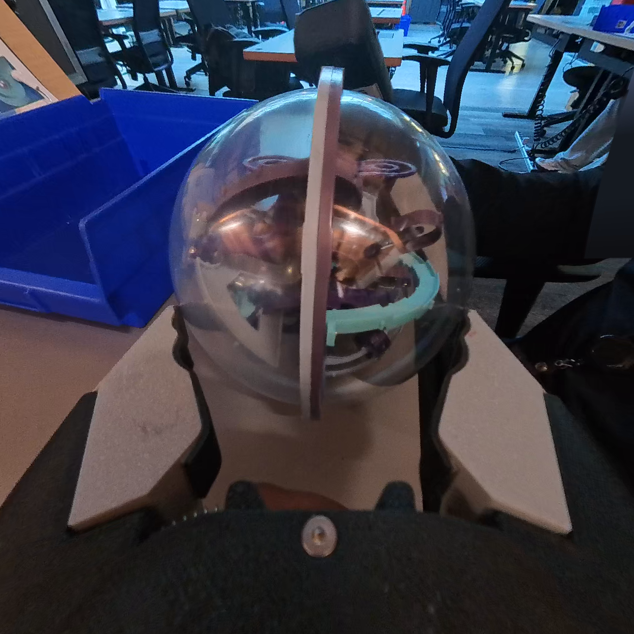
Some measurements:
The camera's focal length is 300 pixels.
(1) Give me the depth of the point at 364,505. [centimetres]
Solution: The estimated depth of the point at 364,505 from the camera is 16.6 cm.
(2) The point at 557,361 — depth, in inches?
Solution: The z-distance from the camera to the point at 557,361 is 10.7 in.
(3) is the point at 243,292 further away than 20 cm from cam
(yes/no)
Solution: no
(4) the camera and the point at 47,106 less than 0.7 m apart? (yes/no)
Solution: yes
